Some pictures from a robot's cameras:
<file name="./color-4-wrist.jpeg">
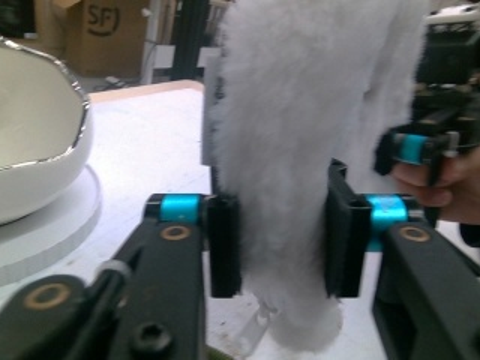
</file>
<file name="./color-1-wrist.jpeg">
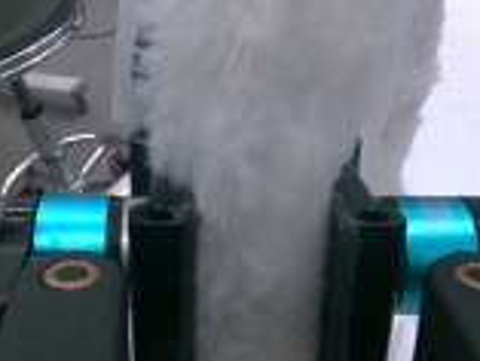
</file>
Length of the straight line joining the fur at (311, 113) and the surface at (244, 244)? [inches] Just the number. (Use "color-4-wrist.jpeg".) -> 1.6
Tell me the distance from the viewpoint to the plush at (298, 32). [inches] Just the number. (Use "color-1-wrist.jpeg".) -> 3.4
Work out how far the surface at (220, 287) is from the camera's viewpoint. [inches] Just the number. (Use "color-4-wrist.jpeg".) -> 3.6
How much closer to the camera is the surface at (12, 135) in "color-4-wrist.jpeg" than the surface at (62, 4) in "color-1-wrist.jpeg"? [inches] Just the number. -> 32.1
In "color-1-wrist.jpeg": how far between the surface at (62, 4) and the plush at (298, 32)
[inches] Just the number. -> 41.4
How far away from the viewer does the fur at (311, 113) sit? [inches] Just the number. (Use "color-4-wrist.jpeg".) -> 3.4
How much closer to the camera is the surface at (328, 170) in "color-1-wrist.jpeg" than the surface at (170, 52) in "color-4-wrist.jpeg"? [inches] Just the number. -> 84.1
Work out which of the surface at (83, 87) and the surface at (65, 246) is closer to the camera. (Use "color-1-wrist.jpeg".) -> surface at (65, 246)
